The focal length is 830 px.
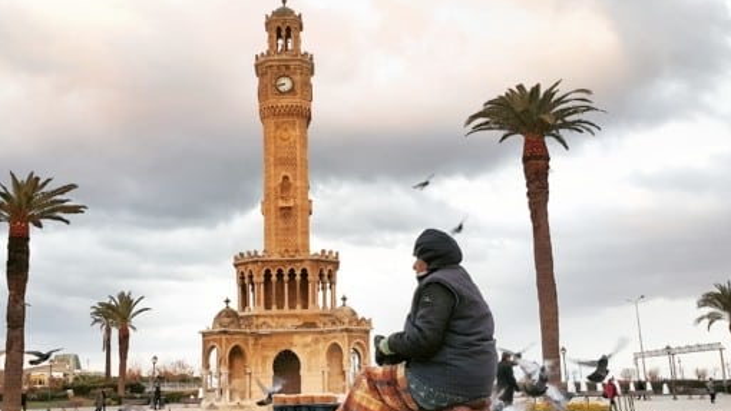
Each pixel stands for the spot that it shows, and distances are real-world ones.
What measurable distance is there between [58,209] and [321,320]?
2345 centimetres

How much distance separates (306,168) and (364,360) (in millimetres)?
13251

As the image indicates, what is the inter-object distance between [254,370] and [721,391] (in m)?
35.4

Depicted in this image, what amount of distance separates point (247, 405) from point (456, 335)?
42.8 meters

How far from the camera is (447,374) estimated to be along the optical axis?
6.26 metres

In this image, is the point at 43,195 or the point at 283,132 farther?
the point at 283,132

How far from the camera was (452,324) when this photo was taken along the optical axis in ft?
20.9

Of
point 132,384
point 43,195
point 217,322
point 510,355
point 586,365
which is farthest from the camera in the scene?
point 132,384

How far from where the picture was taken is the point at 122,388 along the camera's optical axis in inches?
2436

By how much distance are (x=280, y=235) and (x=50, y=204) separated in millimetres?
24124

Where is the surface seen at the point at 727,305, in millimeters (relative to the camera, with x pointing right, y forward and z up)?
(24359, 56829, -6774)

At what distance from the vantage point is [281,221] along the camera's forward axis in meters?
53.9

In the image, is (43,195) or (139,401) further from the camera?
(139,401)

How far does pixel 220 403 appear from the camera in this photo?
48.2m

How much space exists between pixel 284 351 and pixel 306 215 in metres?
9.00

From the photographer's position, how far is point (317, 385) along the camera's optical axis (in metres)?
48.6

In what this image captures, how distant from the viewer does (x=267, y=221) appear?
54.1 meters

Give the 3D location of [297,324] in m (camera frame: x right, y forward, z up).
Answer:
(-4.22, 51.18, -7.38)

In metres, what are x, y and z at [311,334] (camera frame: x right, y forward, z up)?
(-3.26, 50.11, -7.83)

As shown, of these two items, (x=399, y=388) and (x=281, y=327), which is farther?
(x=281, y=327)

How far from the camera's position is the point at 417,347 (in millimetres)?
6248

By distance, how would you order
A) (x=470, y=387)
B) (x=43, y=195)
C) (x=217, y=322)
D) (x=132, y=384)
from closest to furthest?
(x=470, y=387) < (x=43, y=195) < (x=217, y=322) < (x=132, y=384)

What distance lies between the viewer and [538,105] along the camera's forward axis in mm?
28813
